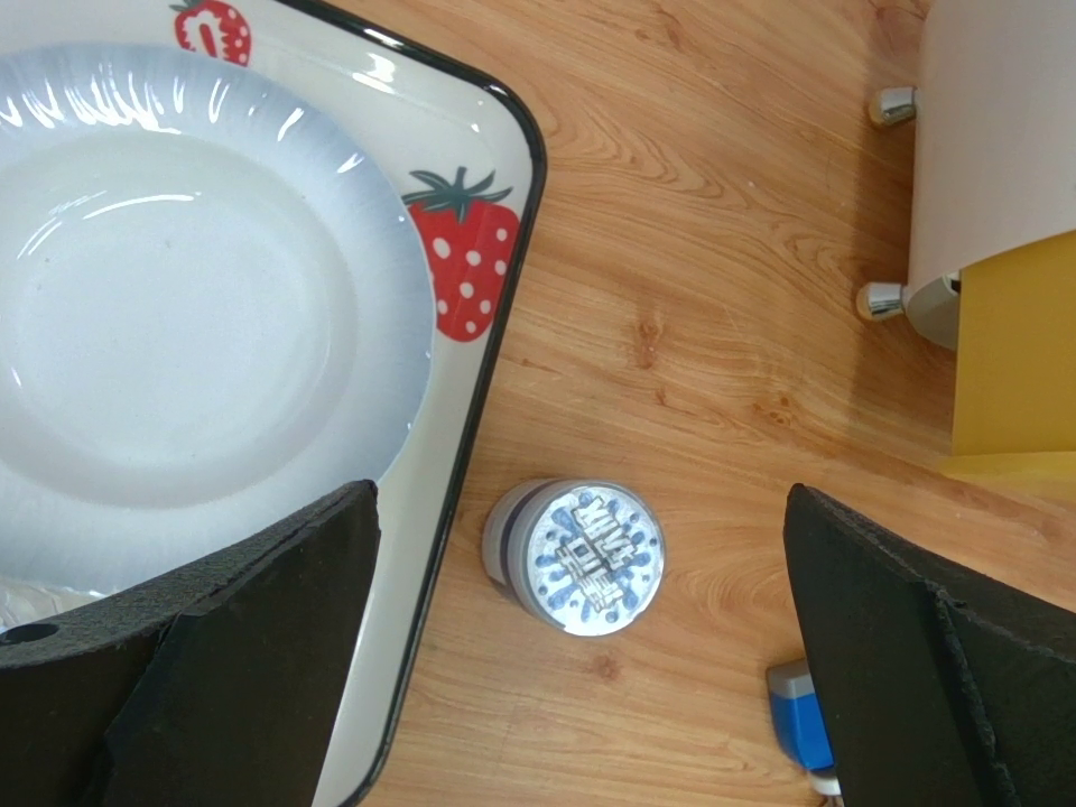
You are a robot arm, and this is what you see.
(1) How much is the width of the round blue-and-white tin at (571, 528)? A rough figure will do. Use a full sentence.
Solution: In reality, the round blue-and-white tin at (571, 528) is 8 cm wide.
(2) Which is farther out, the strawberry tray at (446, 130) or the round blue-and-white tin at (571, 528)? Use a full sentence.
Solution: Looking at the strawberry tray at (446, 130) and the round blue-and-white tin at (571, 528), the one further back is the strawberry tray.
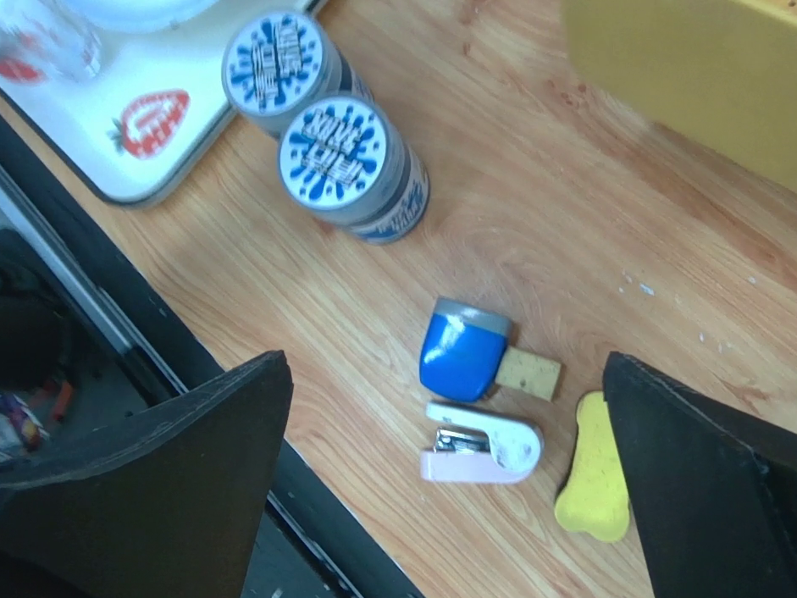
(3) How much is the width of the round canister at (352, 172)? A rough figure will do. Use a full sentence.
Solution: In reality, the round canister at (352, 172) is 6 cm wide.
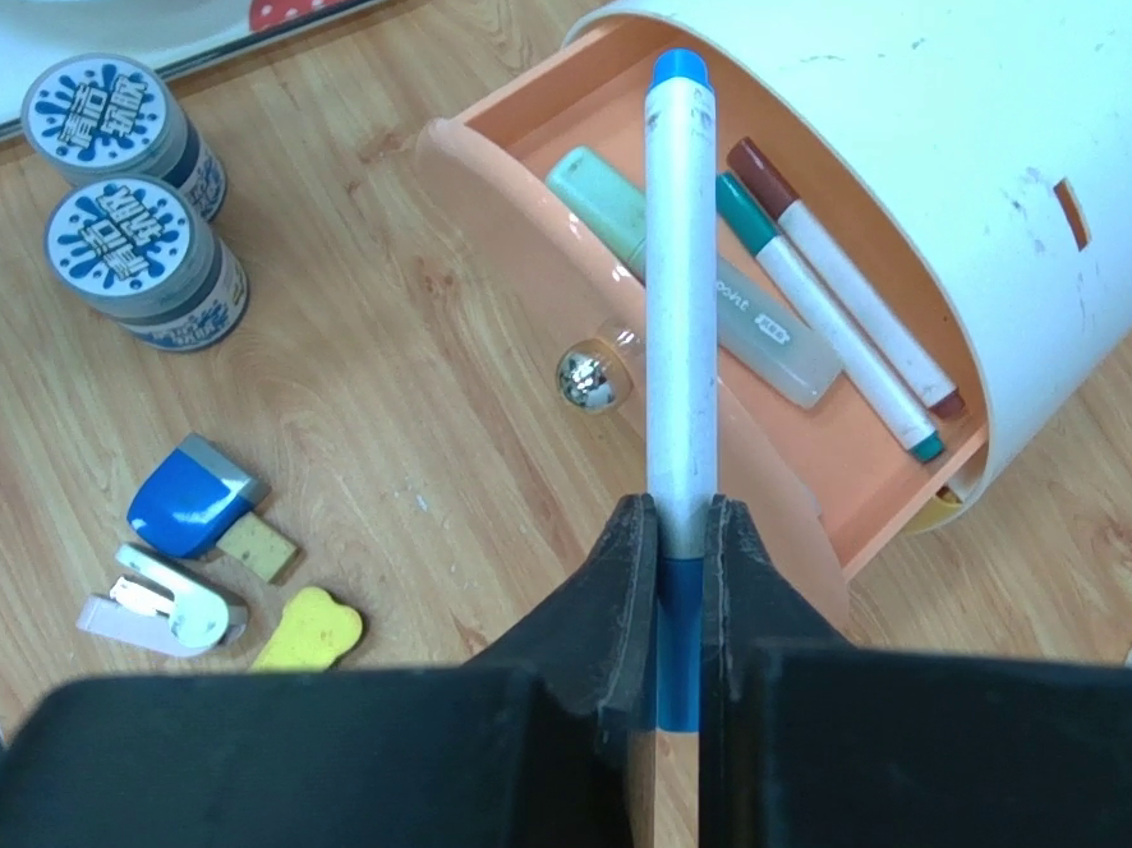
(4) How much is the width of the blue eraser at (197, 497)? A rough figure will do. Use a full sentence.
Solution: In reality, the blue eraser at (197, 497) is 5 cm wide.
